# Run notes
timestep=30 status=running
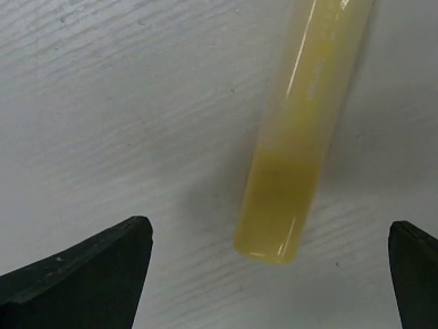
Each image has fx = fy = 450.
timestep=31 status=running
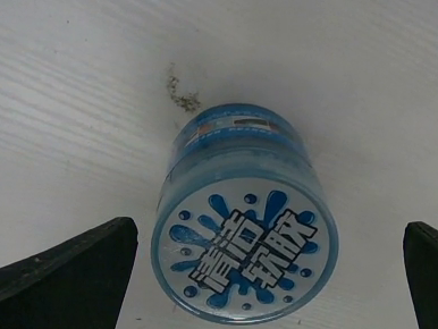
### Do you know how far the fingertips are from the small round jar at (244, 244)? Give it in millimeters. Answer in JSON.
{"result_mm": 9}

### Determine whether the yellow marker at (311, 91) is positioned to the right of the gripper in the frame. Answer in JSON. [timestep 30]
{"result": true}

